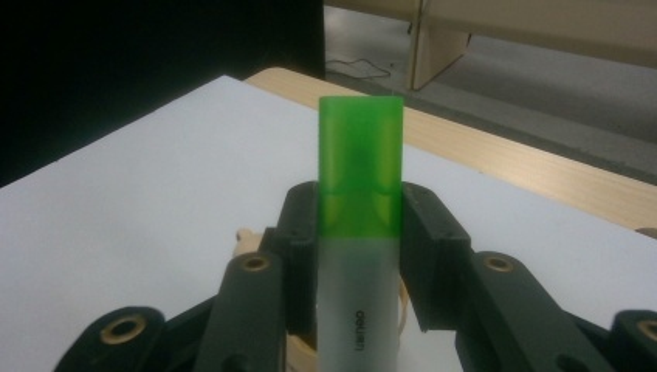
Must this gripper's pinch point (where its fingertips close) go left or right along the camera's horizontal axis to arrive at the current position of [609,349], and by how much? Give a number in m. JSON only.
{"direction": "right", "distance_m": 0.038}

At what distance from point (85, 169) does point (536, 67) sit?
2190 millimetres

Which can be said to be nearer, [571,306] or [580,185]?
[571,306]

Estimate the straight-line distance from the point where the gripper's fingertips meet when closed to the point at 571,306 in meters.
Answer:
0.21

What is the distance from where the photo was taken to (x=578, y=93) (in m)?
1.66

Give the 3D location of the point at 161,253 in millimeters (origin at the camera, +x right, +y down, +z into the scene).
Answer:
(-139, 56, 281)

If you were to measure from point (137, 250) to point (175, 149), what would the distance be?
0.464 ft

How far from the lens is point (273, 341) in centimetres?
4.6

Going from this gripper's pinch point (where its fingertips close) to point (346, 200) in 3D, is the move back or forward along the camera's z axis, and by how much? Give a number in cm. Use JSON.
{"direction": "back", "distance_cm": 3.0}

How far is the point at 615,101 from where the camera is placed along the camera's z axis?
5.227 feet

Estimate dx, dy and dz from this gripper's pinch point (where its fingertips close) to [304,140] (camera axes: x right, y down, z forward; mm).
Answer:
(-35, -58, 270)

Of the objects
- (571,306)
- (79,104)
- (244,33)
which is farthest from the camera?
(244,33)

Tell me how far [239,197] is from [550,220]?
10.86 inches

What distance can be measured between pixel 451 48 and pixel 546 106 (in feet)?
1.90

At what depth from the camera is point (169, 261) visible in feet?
0.90

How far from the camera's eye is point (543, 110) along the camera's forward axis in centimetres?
157.8

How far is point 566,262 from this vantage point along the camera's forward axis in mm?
251

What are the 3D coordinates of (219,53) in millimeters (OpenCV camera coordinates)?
(-305, -373, 944)

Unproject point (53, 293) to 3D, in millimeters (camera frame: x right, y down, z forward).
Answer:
(-213, 84, 259)

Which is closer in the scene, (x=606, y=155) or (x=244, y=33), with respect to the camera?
(x=244, y=33)

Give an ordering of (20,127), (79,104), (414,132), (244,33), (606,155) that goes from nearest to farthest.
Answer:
(414,132)
(20,127)
(79,104)
(244,33)
(606,155)

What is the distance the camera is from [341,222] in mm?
84

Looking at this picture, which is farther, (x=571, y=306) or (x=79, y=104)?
(x=79, y=104)

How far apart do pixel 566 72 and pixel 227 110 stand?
2.06 m

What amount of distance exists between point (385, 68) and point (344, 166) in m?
2.02

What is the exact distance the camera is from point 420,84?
1.74 m

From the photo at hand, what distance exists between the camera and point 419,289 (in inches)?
3.02
